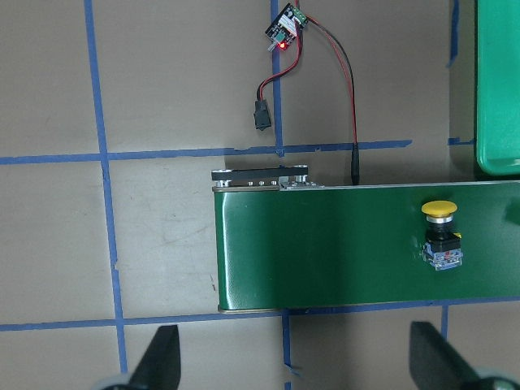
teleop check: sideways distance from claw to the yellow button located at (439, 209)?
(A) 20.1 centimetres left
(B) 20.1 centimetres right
B
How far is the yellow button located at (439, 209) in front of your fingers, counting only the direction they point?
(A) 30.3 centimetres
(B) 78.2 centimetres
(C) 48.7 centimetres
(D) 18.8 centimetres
A
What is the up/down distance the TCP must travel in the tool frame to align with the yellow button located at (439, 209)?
0.8 centimetres up
